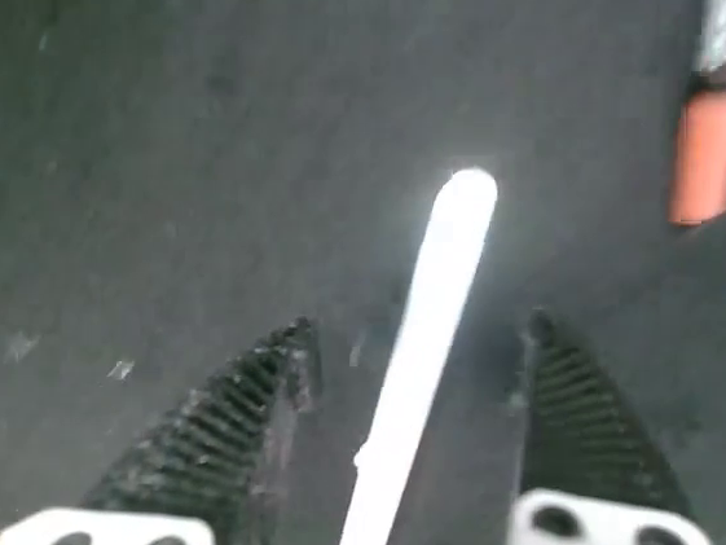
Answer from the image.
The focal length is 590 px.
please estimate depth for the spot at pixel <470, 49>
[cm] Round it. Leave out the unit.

12

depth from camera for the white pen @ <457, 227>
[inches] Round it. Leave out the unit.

6

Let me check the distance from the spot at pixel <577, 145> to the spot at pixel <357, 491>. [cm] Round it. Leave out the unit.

12

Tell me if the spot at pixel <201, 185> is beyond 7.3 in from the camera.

nope

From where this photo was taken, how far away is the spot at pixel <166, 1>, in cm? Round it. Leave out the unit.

12

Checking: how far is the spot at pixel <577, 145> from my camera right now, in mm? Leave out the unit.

135

